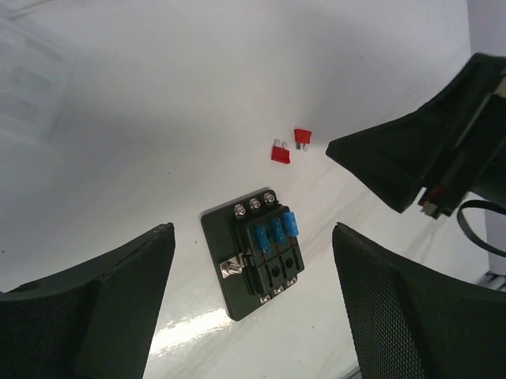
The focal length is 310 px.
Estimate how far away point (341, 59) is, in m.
0.33
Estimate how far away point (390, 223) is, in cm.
37.3
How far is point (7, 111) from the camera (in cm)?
16.2
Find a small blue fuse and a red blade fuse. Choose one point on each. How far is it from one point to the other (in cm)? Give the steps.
Small blue fuse: at (290, 224), depth ~ 23.9 cm
Red blade fuse: at (303, 136), depth ~ 28.7 cm
Difference in the image plane ~ 7.9 cm
Depth difference = 28.7 - 23.9 = 4.8 cm
Distance = sqrt(difference in the image plane**2 + depth difference**2) = sqrt(7.9**2 + 4.8**2) = 9.2 cm
